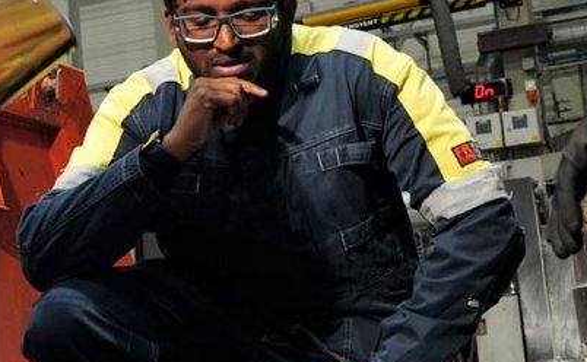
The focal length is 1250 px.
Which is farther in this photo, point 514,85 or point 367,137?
point 514,85

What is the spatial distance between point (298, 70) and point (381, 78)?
181mm

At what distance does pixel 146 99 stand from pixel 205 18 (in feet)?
0.95

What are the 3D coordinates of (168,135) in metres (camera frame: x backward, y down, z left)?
(-2.27, -0.08, 0.23)

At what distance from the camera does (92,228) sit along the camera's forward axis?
232cm

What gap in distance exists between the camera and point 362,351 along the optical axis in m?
2.40

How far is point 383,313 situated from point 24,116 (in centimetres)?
149

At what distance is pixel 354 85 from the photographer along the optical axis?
2460 mm

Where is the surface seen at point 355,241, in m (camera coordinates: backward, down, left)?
(-2.44, 0.12, -0.12)

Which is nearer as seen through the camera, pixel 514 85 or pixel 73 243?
pixel 73 243

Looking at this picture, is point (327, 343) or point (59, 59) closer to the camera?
point (59, 59)

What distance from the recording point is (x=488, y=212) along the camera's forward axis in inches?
90.8

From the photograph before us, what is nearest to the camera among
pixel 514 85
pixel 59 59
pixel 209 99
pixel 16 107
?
pixel 59 59

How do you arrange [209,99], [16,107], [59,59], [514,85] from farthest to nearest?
[514,85] → [16,107] → [209,99] → [59,59]

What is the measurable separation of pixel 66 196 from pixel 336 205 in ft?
1.71

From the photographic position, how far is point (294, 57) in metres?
2.56

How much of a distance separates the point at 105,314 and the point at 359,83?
67 cm

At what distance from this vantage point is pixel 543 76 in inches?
393

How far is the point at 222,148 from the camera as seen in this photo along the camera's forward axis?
2.49 m

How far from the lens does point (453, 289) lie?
2.25 metres

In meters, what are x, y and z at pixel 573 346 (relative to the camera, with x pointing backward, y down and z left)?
(-6.62, 0.86, -1.45)

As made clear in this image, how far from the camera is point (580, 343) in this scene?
21.9ft

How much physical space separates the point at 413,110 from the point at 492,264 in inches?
13.1
